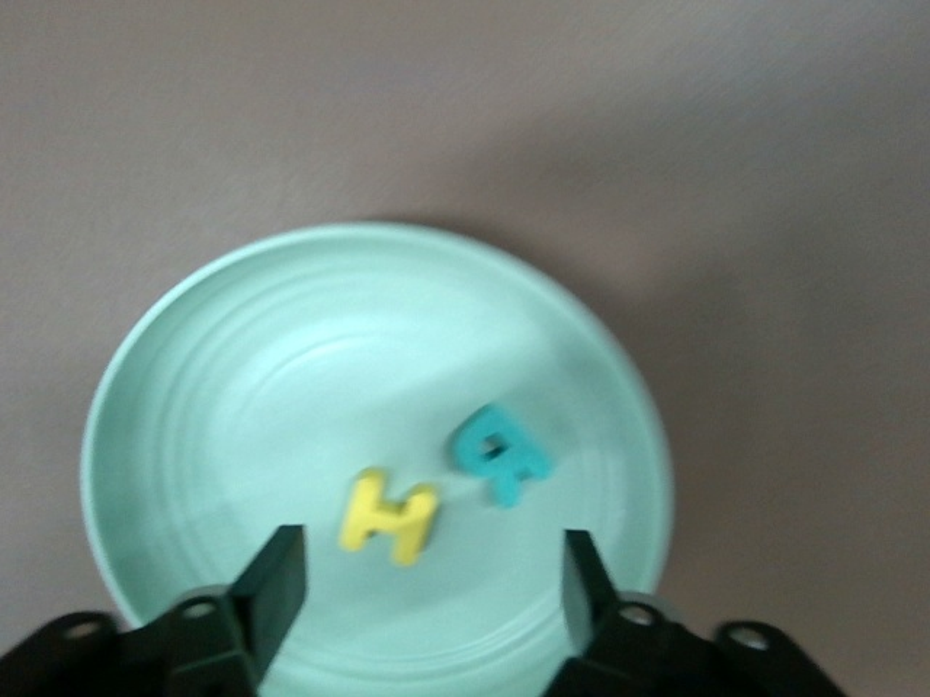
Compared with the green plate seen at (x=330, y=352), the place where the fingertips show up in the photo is lower.
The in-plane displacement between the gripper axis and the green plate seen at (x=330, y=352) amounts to 39 mm left and 60 mm up.
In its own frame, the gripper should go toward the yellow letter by 26 mm left and 0 mm up.
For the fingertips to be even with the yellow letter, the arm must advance 41 mm.
